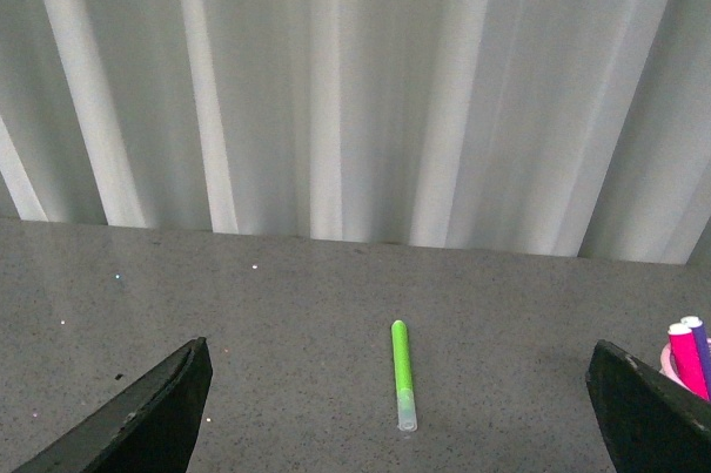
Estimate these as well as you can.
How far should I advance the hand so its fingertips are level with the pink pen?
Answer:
~19cm
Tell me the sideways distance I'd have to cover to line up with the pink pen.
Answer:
Right by 23cm
